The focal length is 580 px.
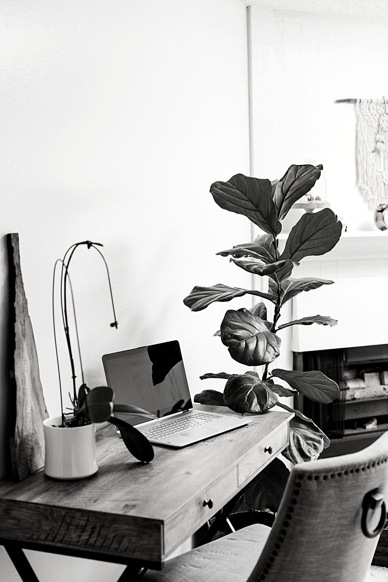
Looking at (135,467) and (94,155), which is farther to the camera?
(94,155)

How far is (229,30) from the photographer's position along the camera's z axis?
8.98 feet

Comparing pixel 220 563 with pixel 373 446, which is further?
pixel 220 563

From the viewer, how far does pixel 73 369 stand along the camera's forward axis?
1416 millimetres

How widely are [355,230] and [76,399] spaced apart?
2288 mm

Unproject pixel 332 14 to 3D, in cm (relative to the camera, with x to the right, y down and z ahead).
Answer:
(75, -149, 313)

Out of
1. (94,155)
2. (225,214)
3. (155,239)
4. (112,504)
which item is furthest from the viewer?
(225,214)

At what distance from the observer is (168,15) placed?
7.41 feet

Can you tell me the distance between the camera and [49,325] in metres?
1.63

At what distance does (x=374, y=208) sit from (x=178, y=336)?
1.60m

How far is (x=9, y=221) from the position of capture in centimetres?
148

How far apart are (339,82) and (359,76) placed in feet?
0.44

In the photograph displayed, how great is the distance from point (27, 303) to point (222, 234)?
135 cm

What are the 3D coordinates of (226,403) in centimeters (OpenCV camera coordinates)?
(11, 38, 197)

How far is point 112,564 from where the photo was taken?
1.97 m

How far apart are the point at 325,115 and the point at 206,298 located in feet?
5.57

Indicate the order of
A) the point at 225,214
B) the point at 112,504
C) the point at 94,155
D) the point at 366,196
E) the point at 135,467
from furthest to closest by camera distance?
the point at 366,196
the point at 225,214
the point at 94,155
the point at 135,467
the point at 112,504

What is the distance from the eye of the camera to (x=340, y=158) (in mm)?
3246

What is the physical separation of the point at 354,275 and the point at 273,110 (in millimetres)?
1011

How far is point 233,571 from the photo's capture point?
4.80 feet

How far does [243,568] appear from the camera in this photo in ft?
4.84

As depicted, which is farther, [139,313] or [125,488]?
[139,313]

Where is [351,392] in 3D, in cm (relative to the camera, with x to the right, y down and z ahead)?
(90, 58, 333)
